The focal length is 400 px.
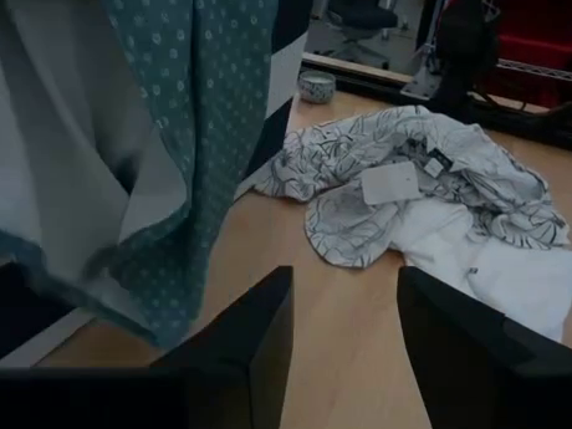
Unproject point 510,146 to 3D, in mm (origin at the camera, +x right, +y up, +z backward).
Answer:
(329, 100, -568)

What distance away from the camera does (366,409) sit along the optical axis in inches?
9.59

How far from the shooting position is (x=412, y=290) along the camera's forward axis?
0.301 feet

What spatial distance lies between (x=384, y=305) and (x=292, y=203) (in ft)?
0.49

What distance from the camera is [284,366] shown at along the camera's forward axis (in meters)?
0.09

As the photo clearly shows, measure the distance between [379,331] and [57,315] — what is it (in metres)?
0.21

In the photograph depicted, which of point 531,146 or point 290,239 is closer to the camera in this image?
point 290,239

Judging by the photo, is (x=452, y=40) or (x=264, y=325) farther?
(x=452, y=40)

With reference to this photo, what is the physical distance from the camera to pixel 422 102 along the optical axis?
645 millimetres

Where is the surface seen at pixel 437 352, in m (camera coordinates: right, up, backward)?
(0.031, -0.028, -0.080)

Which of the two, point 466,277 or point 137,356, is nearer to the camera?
point 137,356

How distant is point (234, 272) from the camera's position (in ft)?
1.09

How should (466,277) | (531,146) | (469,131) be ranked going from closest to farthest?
1. (466,277)
2. (469,131)
3. (531,146)

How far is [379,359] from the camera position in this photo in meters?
0.27

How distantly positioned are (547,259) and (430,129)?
15.8 cm

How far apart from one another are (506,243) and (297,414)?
247mm

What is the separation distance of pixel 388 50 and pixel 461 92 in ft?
10.62

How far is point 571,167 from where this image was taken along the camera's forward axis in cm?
52.6

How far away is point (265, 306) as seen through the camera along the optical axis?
0.263ft

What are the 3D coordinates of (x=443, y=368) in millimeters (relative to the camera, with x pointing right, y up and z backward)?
(31, -30, -77)

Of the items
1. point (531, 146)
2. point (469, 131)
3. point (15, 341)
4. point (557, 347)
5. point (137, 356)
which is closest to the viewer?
point (557, 347)

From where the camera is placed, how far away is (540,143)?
0.58 m

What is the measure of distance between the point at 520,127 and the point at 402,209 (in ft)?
1.18
